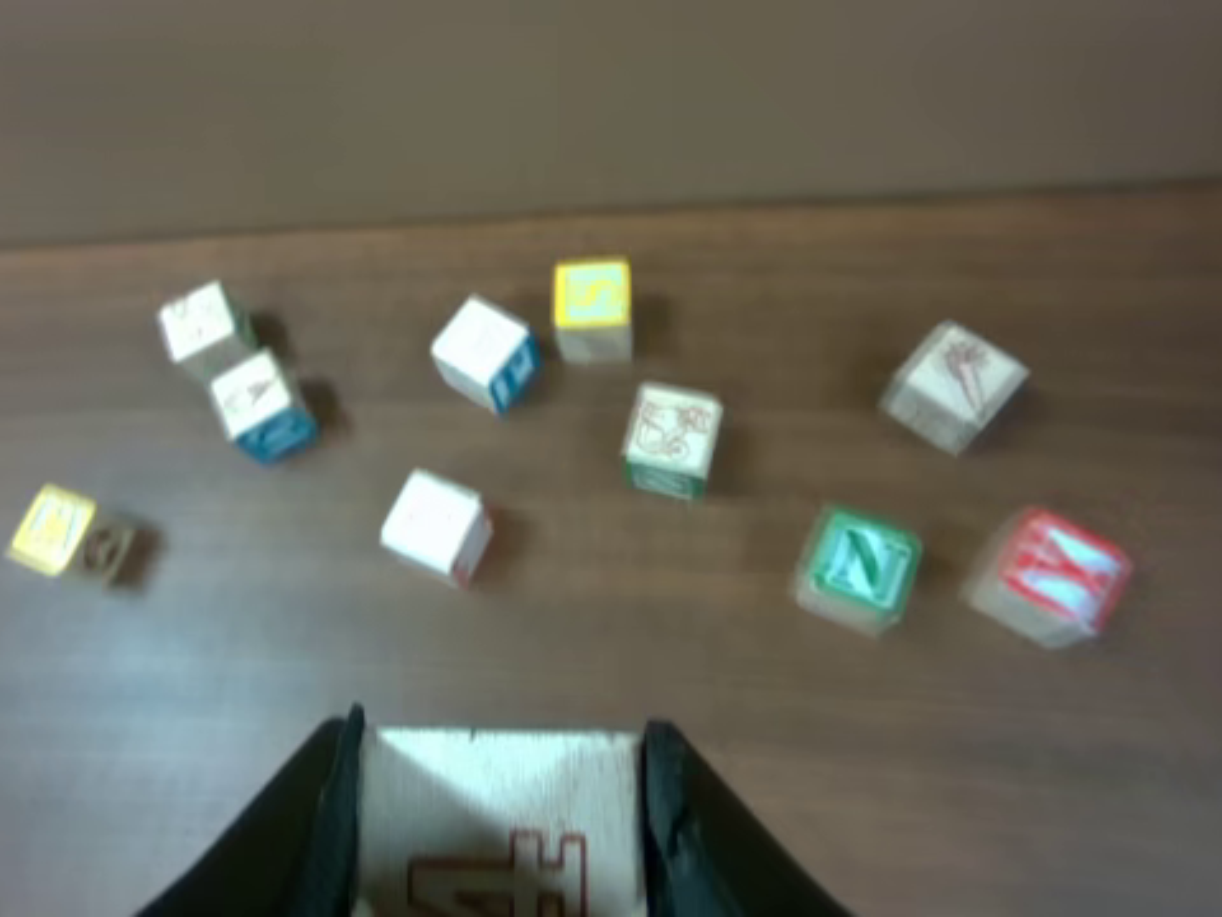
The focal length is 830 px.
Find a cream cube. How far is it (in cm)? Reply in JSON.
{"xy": [439, 526], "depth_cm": 30.8}
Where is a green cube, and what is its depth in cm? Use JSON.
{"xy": [861, 556], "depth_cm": 27.8}
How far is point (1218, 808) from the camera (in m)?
0.26
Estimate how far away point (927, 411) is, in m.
0.30
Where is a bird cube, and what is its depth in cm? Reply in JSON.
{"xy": [958, 378], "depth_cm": 29.5}
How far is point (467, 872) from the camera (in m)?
0.08
